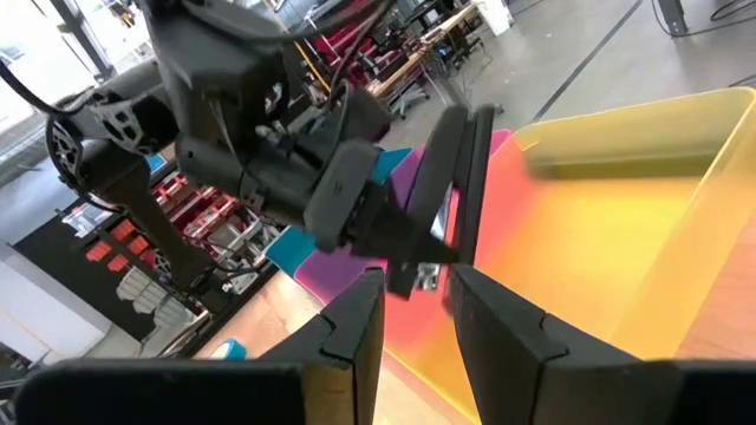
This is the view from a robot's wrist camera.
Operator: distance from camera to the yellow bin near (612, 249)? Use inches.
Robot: 11.0 inches
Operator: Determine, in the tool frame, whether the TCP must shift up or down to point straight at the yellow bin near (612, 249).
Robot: down
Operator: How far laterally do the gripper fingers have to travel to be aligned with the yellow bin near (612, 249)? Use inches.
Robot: right: 6.4 inches
